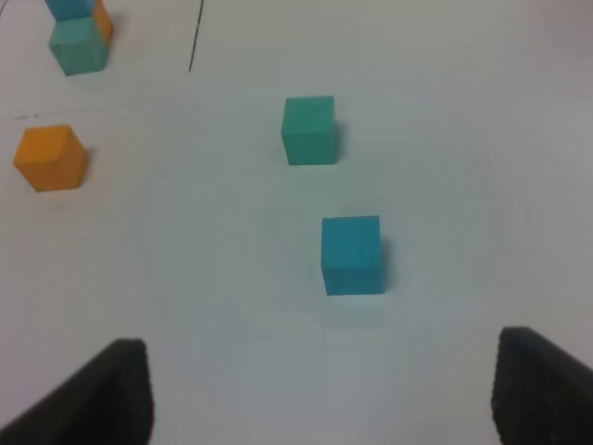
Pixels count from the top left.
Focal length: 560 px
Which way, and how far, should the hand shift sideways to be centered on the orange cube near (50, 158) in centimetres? Left by 19.4 cm
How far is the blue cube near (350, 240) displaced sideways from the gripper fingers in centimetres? Right by 3.2 cm
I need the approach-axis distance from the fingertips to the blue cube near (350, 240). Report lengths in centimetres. 22.6 cm
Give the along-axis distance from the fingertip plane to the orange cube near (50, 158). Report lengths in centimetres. 32.8 cm
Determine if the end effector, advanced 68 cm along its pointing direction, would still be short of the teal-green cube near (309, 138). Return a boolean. False
